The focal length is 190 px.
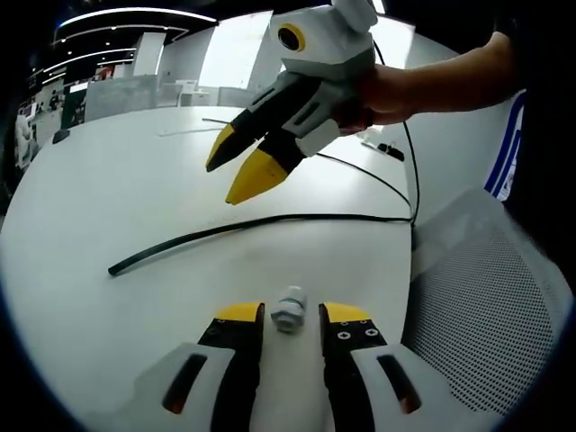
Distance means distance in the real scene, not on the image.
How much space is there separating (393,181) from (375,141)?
1.865 meters

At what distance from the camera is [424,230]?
30.1cm

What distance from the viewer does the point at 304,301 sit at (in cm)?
12.6

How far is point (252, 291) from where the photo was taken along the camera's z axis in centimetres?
14.1

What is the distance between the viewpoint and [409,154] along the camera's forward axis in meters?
1.912

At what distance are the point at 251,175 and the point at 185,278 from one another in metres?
0.097

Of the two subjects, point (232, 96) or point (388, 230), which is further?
point (232, 96)

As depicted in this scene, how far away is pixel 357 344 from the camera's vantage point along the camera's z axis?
0.214 feet

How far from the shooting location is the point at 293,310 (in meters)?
0.112

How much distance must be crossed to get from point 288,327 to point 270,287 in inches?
1.62

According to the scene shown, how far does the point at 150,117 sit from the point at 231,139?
70.2cm

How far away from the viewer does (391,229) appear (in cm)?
29.6

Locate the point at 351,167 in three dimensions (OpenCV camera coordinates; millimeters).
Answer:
(183, -153, 549)

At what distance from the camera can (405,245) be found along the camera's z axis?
0.881 feet

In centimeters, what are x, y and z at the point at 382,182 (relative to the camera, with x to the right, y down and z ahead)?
(28.4, -11.0, 53.7)

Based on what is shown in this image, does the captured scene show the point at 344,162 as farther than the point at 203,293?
Yes

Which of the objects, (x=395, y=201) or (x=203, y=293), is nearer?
(x=203, y=293)
